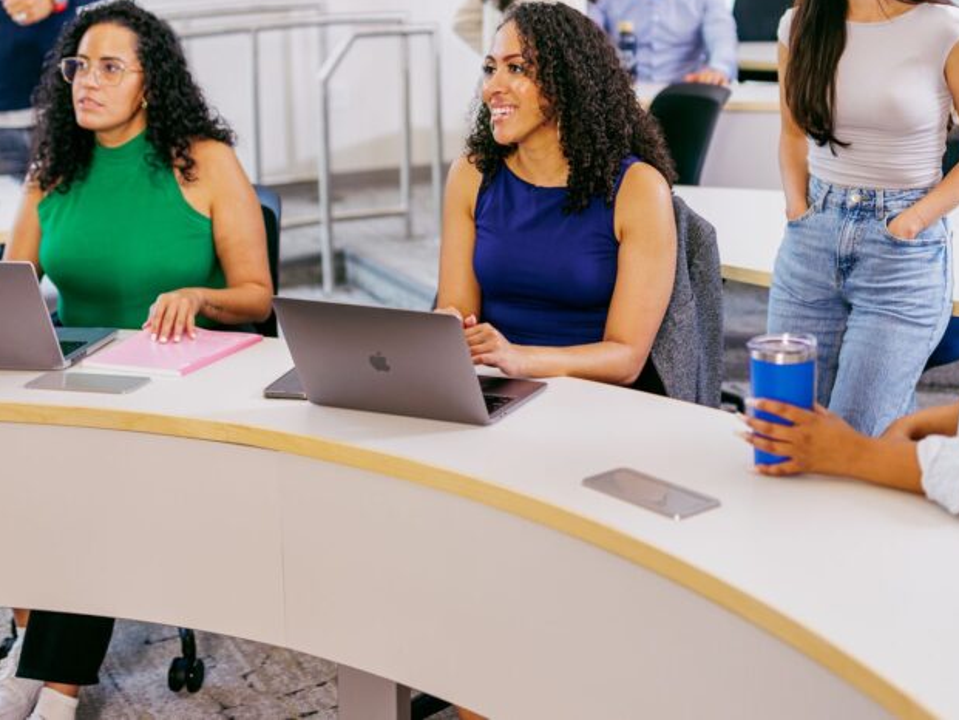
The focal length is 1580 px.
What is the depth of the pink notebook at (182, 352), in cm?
240.4
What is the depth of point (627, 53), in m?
5.086
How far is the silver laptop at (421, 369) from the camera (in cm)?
203.1
